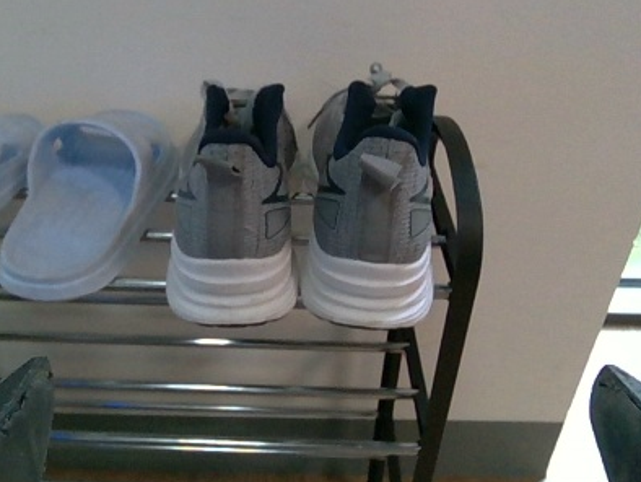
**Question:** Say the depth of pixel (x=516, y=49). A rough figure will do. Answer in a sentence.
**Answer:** Seen from the camera, pixel (x=516, y=49) lies at a depth of 56 centimeters.

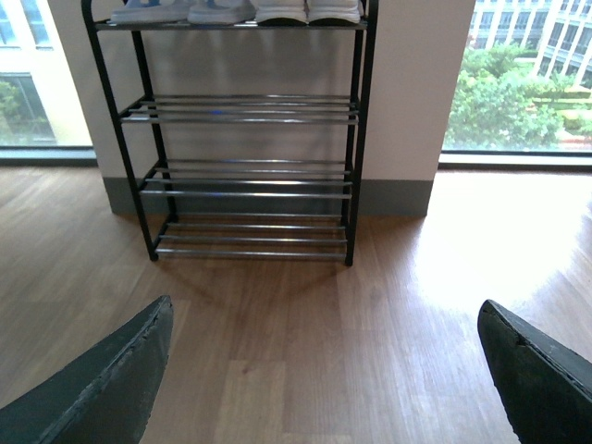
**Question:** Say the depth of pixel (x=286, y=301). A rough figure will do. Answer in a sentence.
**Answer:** Seen from the camera, pixel (x=286, y=301) lies at a depth of 81 centimeters.

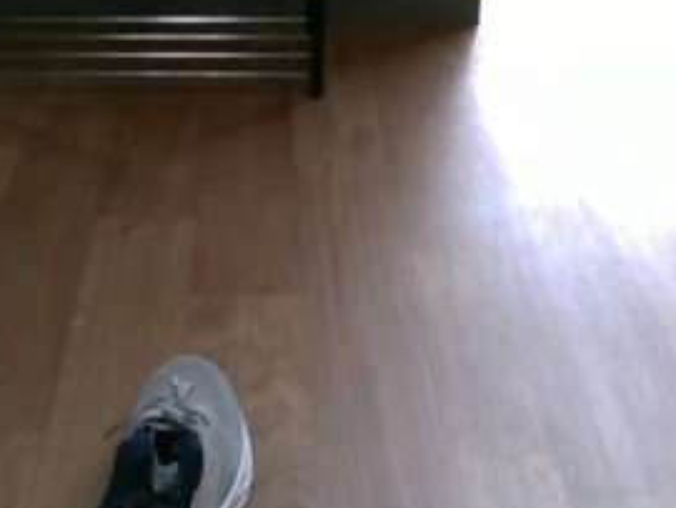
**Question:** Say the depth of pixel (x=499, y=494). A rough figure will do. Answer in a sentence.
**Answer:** Seen from the camera, pixel (x=499, y=494) lies at a depth of 74 centimeters.

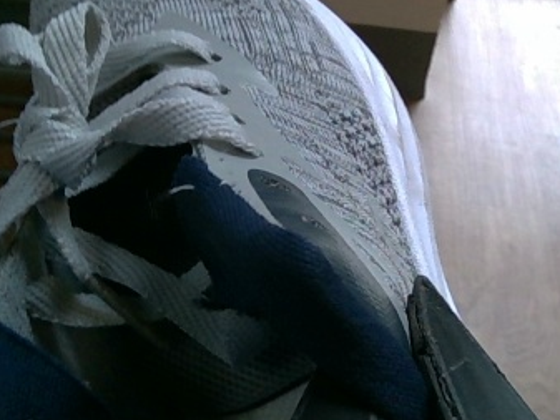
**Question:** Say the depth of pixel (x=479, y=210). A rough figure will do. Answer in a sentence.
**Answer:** Seen from the camera, pixel (x=479, y=210) lies at a depth of 77 centimeters.

